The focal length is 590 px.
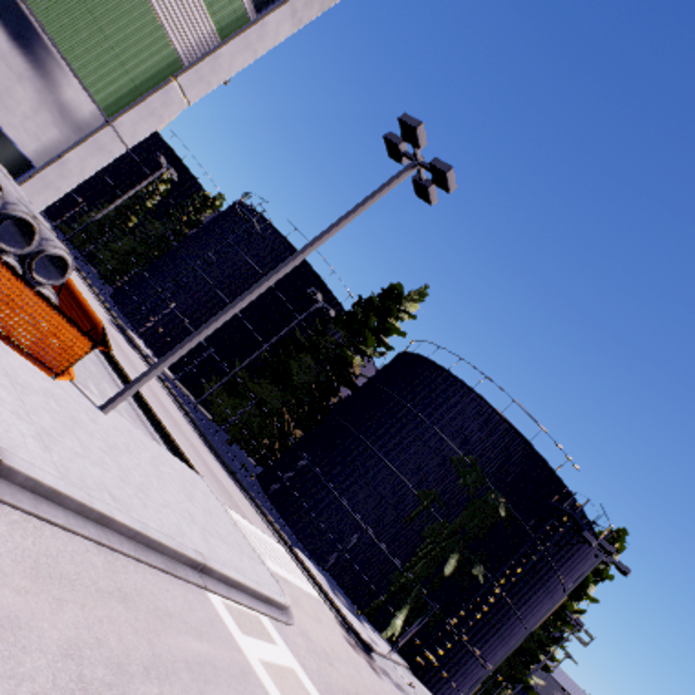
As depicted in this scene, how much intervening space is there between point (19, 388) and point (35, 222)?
17.7 feet

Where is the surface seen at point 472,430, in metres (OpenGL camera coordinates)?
(6.71, -4.51, -30.28)

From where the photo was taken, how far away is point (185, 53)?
64.4 feet

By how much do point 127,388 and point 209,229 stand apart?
112 feet

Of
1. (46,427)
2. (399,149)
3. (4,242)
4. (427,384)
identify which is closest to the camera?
(46,427)

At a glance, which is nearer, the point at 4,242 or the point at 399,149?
the point at 4,242

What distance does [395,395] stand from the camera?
1312 inches

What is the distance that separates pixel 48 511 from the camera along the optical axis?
25.0 feet

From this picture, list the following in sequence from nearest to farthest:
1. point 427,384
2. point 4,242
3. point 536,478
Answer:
point 4,242
point 536,478
point 427,384

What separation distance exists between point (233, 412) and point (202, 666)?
89.9 feet

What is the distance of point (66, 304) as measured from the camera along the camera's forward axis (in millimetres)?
16271

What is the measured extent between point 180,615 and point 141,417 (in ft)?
40.4

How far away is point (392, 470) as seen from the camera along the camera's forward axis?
30145 millimetres

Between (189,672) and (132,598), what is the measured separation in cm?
124

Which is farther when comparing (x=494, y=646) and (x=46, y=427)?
(x=494, y=646)

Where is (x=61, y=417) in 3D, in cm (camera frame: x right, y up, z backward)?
(-497, -129, -1050)

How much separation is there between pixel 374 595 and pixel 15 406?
2276 cm

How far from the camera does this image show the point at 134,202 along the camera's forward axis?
2065 inches

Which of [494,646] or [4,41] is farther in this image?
[494,646]

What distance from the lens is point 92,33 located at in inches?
702

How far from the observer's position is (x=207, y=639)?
29.4ft

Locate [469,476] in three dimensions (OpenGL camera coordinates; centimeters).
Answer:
(633, -673, -2927)

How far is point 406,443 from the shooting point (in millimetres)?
30793
